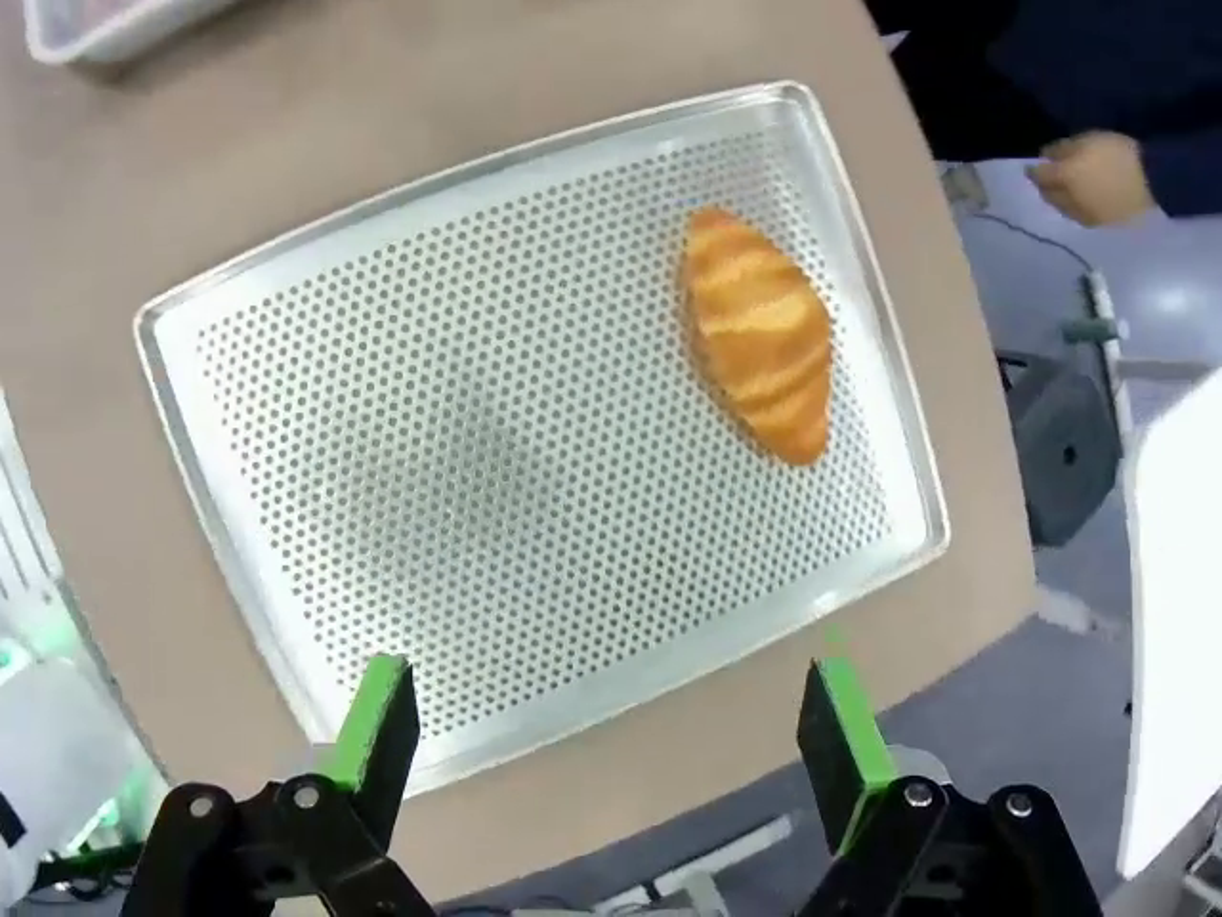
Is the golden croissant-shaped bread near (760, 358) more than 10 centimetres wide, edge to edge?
No.
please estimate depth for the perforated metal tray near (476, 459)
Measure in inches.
Around 14.0 inches.
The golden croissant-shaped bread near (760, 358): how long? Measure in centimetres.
Around 13.3 centimetres.
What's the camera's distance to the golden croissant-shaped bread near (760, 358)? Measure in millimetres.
Around 337 millimetres.
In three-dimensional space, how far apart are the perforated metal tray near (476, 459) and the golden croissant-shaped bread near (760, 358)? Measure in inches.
Around 6.1 inches.
